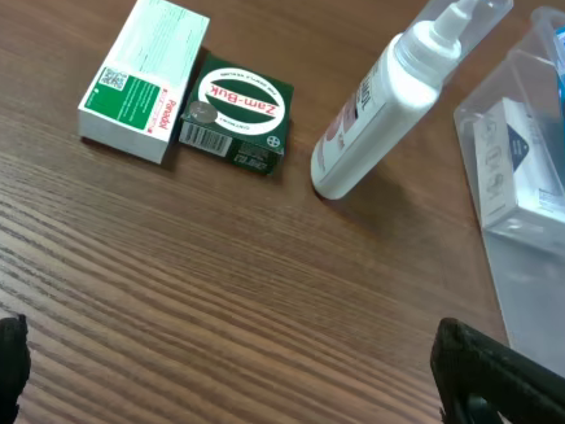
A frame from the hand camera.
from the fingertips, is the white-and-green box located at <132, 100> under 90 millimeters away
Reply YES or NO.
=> NO.
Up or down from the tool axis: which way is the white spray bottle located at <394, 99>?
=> Up.
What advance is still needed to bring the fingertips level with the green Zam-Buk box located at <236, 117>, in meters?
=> 0.178 meters.
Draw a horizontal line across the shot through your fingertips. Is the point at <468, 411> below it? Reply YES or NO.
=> YES.
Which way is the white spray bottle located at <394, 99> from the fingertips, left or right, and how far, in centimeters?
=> 7.8 centimeters right.
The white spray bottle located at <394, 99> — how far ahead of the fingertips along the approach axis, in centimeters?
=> 12.9 centimeters.
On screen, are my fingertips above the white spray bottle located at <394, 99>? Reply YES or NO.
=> NO.
